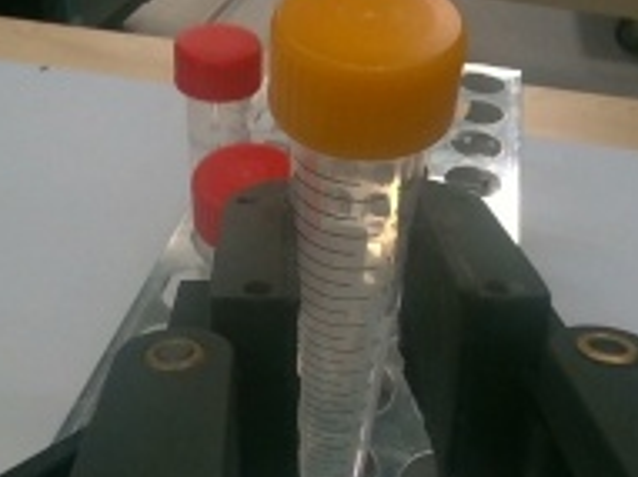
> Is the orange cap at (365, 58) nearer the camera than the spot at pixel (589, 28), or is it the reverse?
the orange cap at (365, 58)
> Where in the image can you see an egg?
not in the image
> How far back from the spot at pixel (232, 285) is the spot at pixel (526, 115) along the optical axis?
around 38.7 centimetres
